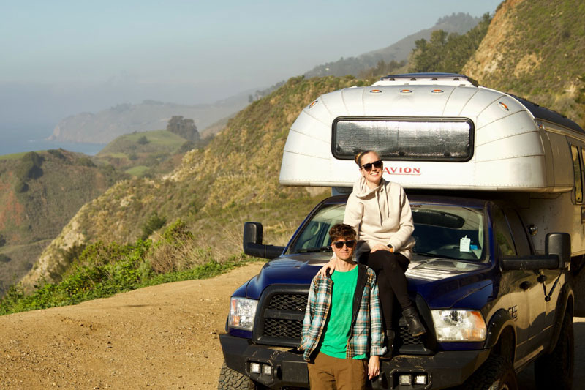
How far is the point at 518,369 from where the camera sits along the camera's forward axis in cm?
556

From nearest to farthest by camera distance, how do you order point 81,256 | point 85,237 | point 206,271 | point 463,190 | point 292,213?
point 463,190 < point 206,271 < point 81,256 < point 292,213 < point 85,237

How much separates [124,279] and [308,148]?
803cm

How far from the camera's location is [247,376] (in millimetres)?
4684

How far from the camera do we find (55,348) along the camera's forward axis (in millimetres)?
7574

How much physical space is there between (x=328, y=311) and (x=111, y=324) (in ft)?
17.1

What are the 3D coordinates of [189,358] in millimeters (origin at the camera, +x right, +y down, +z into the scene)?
(-1157, 1836, 8086)

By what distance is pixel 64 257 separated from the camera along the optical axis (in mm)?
43594

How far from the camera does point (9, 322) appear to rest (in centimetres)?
834

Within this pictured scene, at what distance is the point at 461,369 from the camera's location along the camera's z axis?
4.32m

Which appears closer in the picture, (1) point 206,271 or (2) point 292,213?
(1) point 206,271

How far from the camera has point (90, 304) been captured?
10664 mm

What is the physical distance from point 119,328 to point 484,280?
16.7 feet

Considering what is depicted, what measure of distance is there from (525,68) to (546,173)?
55.7m

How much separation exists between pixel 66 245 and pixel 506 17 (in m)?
50.8

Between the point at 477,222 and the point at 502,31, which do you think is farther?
the point at 502,31

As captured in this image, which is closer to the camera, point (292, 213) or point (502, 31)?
point (292, 213)

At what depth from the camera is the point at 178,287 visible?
1234 centimetres

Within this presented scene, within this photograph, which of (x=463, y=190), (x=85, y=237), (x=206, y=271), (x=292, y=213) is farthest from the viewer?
(x=85, y=237)

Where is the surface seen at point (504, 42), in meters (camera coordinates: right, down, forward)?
(18.80, -13.46, 63.56)

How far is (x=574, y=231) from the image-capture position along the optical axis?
8.45 metres

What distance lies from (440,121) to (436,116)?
7cm

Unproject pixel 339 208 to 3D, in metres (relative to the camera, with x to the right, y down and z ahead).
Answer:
(0.42, 0.12, 6.40)
